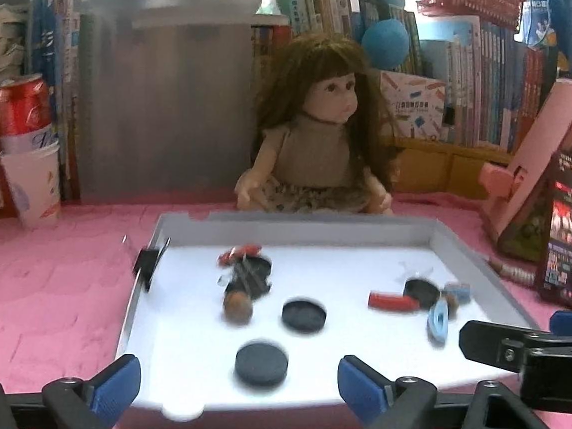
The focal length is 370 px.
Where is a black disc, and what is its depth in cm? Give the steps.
Position in the image: (261, 364)
Edge pixels: (234, 363), (287, 367)
Size in the image = sqrt((287 - 234)^2 + (367 - 363)^2) = 53 px
True size: about 3.3 cm
Distance from the camera = focal length * true size / size in the image = 370 * 3.3 / 53 = 23.0 cm
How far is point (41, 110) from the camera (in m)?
0.346
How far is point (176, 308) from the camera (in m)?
0.284
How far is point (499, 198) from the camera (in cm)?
41.5
